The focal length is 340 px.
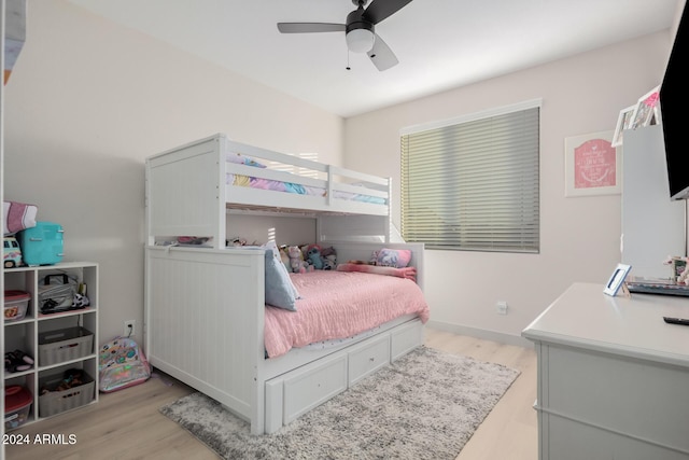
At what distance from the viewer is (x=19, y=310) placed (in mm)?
1864

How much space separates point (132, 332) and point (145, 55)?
6.87 ft

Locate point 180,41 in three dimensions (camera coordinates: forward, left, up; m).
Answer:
(2.70, 1.30, 1.49)

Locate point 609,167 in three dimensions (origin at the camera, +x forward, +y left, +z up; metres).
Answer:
(2.70, -2.10, 0.50)

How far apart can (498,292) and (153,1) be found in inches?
141

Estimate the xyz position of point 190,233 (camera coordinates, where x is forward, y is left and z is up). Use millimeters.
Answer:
(2168, 982, -21)

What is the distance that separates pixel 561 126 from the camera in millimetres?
2934

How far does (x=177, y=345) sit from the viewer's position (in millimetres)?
2266

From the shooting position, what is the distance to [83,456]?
160 cm

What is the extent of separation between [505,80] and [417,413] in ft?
9.81

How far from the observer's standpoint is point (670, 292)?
1.49 m

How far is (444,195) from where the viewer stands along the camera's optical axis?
3.67 m

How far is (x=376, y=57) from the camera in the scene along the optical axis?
2406mm

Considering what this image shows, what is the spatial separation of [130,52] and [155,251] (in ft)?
4.88

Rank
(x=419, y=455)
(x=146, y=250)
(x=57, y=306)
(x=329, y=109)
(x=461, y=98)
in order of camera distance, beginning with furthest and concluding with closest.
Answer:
(x=329, y=109) → (x=461, y=98) → (x=146, y=250) → (x=57, y=306) → (x=419, y=455)

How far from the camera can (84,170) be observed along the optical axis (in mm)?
2316

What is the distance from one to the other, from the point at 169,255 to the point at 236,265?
78cm

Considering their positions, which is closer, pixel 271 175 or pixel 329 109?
pixel 271 175

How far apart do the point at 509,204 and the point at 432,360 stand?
1.64 m

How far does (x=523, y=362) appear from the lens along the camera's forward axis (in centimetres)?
273

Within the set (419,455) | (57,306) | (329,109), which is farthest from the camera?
(329,109)

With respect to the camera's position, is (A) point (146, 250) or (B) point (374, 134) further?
(B) point (374, 134)
